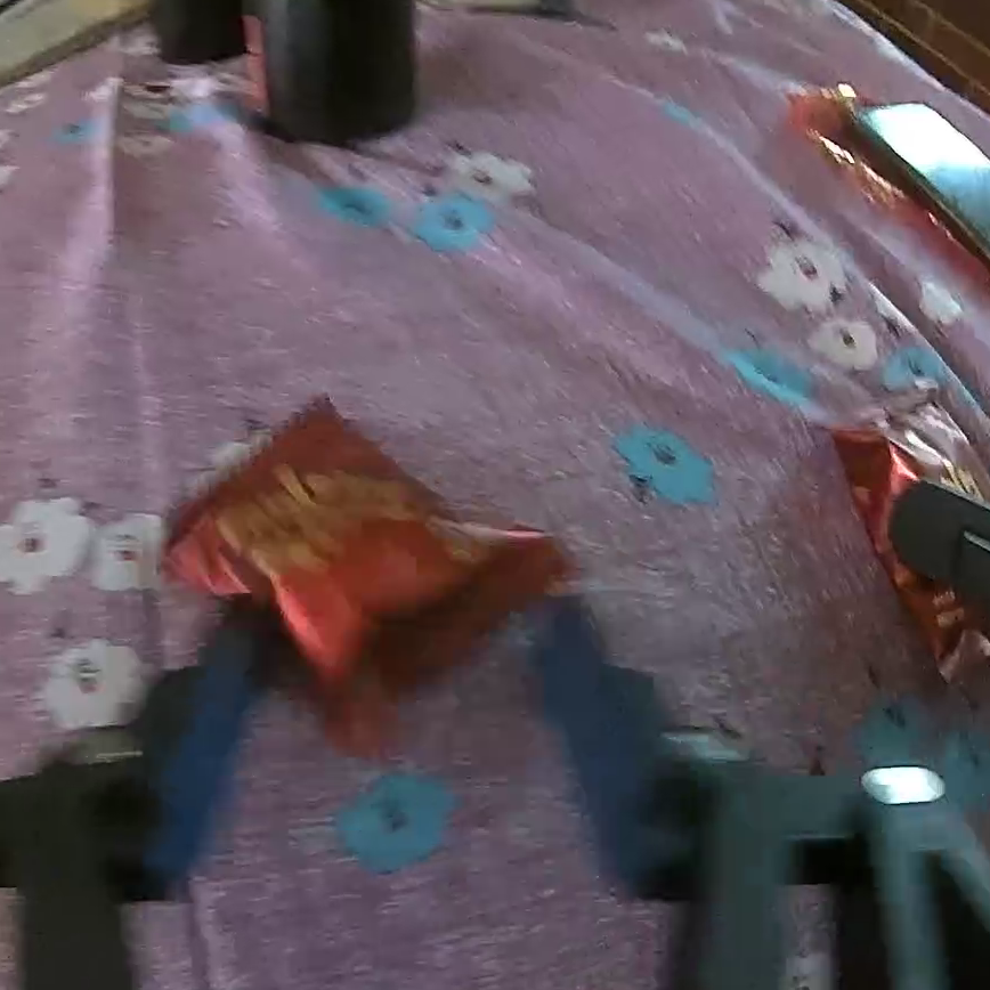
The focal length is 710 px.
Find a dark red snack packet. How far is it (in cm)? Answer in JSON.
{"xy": [380, 584], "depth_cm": 11.4}
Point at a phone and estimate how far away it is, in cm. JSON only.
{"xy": [925, 136], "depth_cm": 23.8}
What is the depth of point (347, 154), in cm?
21.4
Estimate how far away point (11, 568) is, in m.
0.13
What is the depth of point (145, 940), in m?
0.09
